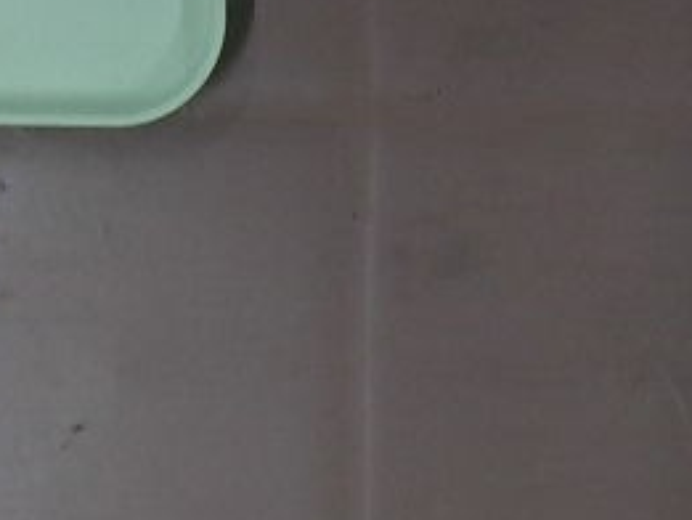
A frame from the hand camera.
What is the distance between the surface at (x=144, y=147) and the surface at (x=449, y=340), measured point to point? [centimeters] 11.7 centimeters.
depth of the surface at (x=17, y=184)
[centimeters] 39.9 centimeters.
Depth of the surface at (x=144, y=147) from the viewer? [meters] 0.397 meters.
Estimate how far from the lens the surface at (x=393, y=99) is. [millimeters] 394 millimeters.
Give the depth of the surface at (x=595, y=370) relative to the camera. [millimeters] 410 millimeters.
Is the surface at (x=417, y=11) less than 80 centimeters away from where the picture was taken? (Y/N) Y.
